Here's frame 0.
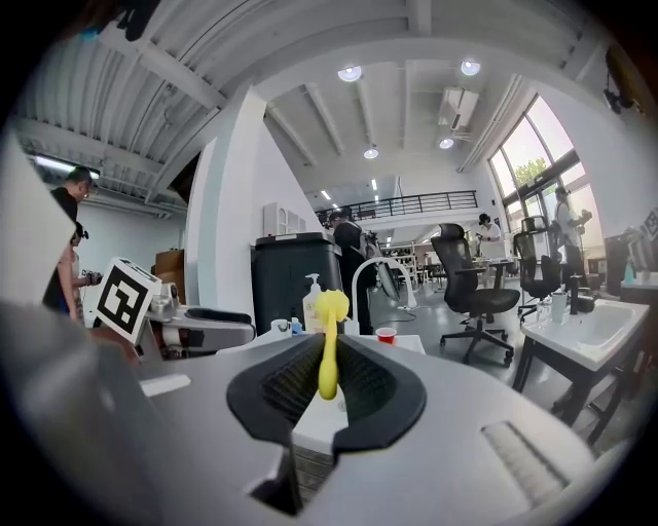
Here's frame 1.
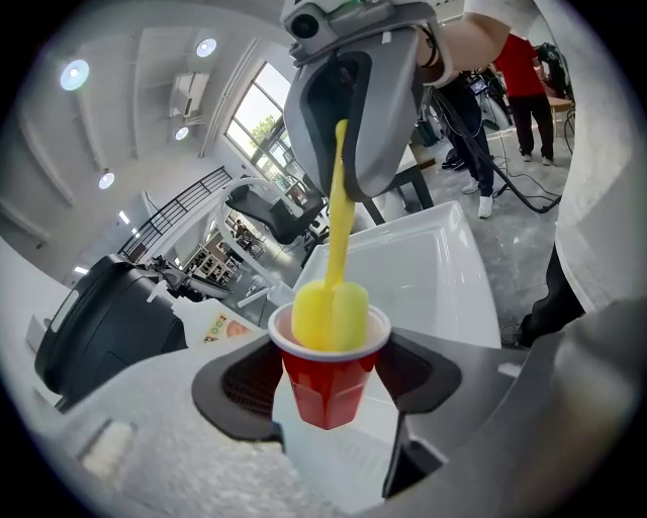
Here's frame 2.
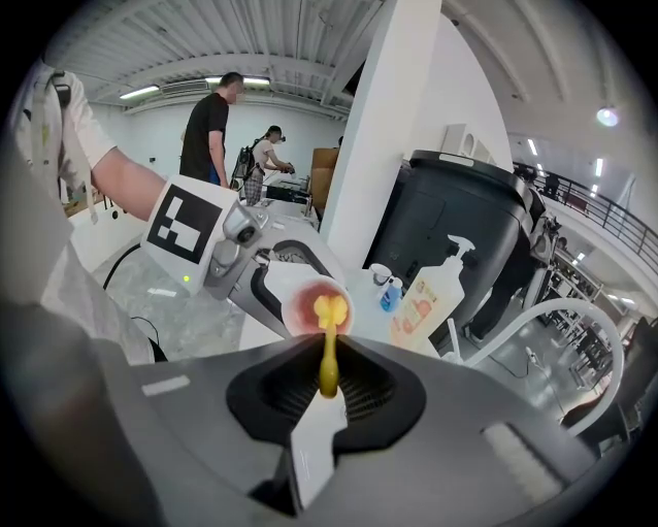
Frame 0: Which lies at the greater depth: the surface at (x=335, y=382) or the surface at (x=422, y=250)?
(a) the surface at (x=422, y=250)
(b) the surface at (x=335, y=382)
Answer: a
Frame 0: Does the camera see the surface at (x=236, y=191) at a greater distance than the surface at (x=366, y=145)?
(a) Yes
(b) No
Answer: b
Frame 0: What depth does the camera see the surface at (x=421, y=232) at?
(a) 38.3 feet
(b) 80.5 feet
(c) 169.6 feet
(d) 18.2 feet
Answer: d
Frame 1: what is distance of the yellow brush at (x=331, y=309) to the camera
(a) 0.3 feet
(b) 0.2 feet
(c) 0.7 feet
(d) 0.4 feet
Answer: b
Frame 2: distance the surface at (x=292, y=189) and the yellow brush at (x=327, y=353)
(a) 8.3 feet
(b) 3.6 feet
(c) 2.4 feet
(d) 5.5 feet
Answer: d
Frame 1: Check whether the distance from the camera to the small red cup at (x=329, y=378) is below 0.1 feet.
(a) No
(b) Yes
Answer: a
